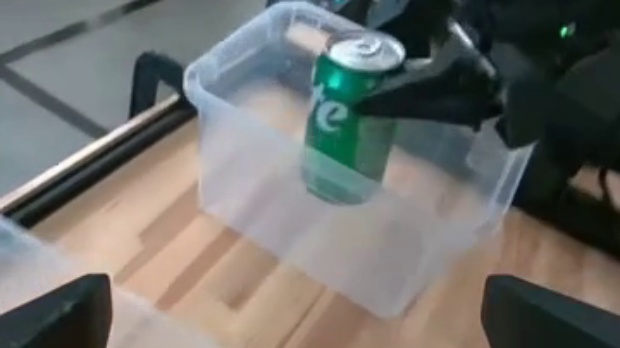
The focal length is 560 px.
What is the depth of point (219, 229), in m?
0.521
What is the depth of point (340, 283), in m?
0.485
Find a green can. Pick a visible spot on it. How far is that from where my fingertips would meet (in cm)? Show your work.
Where the fingertips would meet: at (306, 302), depth ~ 11.0 cm
Green can: at (350, 121), depth ~ 38.4 cm
Forward = object depth - fingertip depth = 38.4 - 11.0 = 27.4 cm
Right of the fingertips ~ 5.5 cm
Down from the fingertips ~ -7.6 cm
Distance = sqrt(forward**2 + right**2 + down**2) = sqrt(27.4**2 + 5.5**2 + (-7.6)**2) = 29.0 cm
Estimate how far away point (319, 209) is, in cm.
43.8
